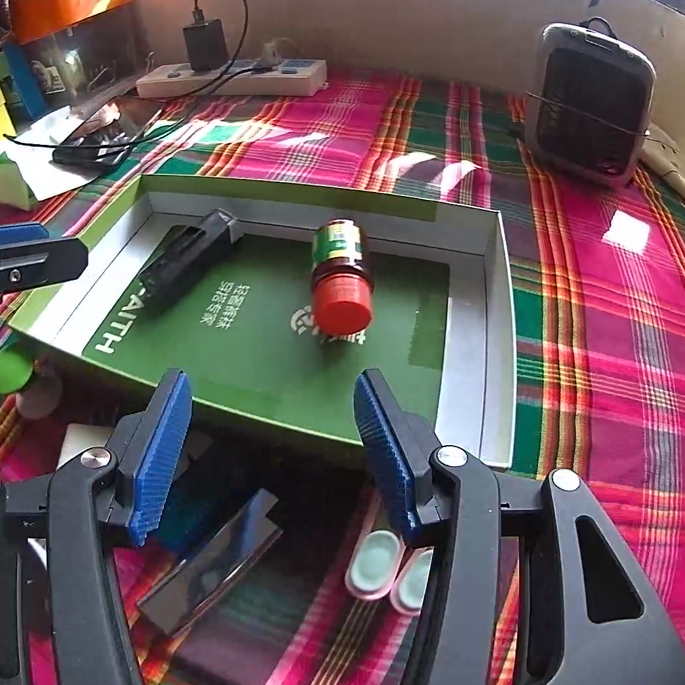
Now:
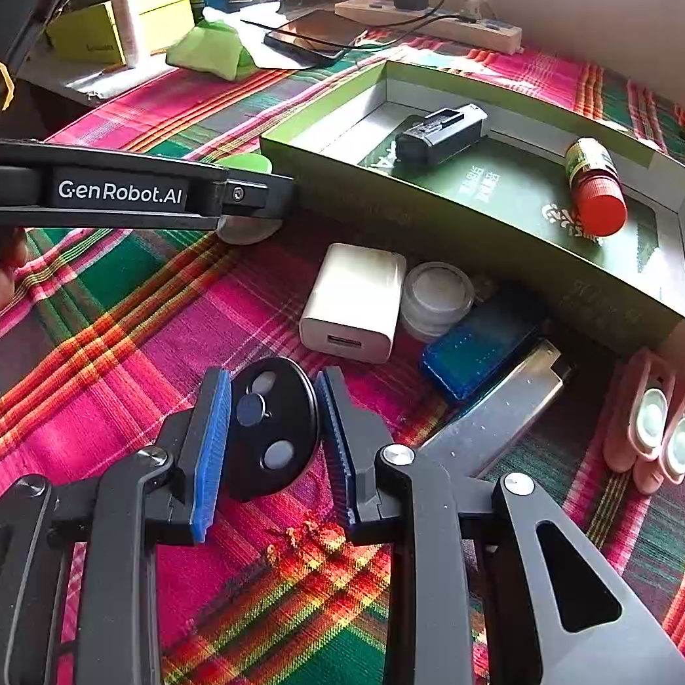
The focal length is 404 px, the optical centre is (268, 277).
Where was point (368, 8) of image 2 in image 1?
[166, 79]
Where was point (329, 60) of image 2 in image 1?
[112, 166]
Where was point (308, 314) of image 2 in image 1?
hidden
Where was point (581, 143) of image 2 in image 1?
[327, 231]
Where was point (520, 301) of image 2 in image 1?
[233, 454]
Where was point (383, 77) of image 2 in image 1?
[142, 192]
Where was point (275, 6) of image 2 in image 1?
[65, 111]
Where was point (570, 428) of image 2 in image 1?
[303, 560]
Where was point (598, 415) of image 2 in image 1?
[338, 543]
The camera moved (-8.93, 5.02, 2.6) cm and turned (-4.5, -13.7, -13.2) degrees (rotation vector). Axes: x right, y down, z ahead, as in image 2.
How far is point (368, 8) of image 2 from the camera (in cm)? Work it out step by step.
In image 1: (166, 79)
Lens distortion: too large to triangulate
Depth ≈ 44.8 cm
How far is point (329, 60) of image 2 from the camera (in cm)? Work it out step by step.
In image 1: (112, 166)
Lens distortion: too large to triangulate
Depth ≈ 34.4 cm
